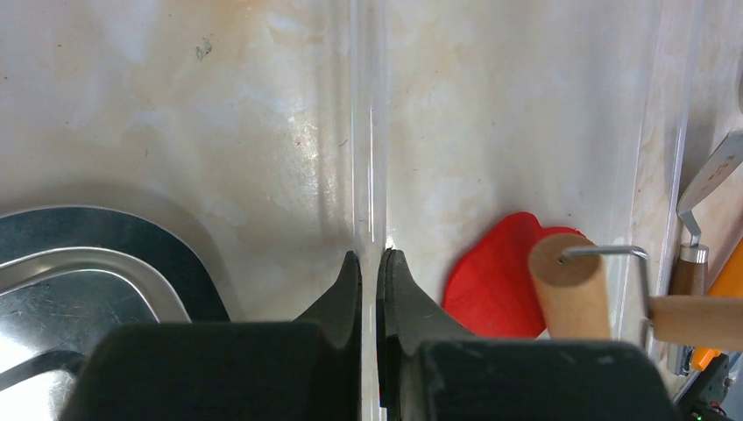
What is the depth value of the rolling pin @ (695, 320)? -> Approximately 16.5cm.
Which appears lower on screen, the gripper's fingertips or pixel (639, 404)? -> Pixel (639, 404).
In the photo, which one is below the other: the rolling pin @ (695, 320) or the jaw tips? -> The rolling pin @ (695, 320).
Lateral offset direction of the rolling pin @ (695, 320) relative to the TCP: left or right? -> Right.
